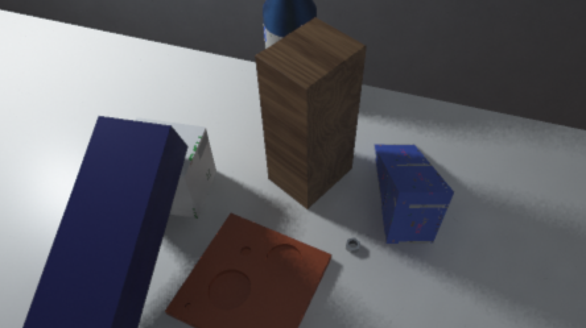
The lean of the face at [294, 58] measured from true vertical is 90 degrees.
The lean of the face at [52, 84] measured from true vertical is 90 degrees.
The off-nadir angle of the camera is 38 degrees.
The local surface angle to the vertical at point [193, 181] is 0 degrees.
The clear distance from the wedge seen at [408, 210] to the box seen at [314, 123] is 3 cm.
